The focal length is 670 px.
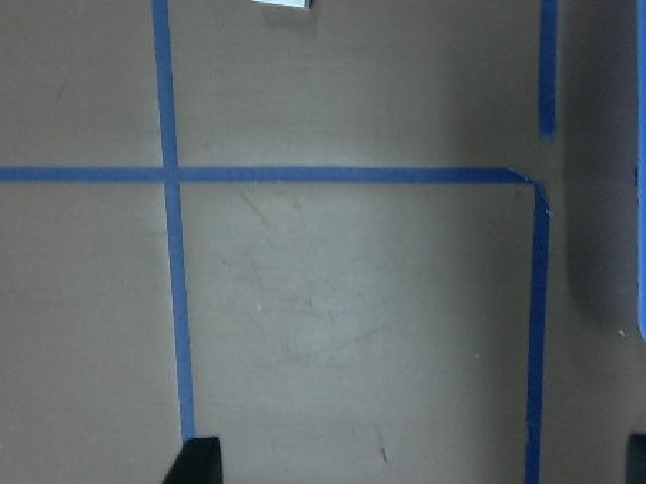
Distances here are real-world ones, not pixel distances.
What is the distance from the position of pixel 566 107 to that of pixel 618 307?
13.9 cm

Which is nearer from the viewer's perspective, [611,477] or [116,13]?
[116,13]

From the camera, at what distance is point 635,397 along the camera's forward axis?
1.470 ft

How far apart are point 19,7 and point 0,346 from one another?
24.1cm

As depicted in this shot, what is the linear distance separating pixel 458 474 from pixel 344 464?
0.271ft

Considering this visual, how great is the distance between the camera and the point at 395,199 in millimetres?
435

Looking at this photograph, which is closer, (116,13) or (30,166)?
(116,13)

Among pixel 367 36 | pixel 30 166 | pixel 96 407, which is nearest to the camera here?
pixel 367 36

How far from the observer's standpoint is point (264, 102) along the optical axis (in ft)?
1.411

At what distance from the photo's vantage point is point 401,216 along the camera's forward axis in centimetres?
43.8

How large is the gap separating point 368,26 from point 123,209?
20.6 cm

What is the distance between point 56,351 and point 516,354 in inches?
12.96

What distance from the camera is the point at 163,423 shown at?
51.1cm

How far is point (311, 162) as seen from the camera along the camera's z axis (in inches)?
17.23

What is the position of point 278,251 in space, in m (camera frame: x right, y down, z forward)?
(-0.030, 0.007, 0.458)

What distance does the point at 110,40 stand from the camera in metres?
0.433

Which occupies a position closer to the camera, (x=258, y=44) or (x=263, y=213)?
(x=258, y=44)

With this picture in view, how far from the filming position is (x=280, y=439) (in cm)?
49.8

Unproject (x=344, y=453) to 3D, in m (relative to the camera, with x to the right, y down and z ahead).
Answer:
(0.016, 0.152, 0.493)

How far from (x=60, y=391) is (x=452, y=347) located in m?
0.289

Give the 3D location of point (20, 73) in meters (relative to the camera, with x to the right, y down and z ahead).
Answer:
(-0.197, -0.110, 0.449)

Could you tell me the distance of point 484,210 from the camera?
42.8cm

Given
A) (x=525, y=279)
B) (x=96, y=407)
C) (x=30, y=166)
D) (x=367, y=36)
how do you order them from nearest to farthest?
(x=367, y=36) < (x=525, y=279) < (x=30, y=166) < (x=96, y=407)
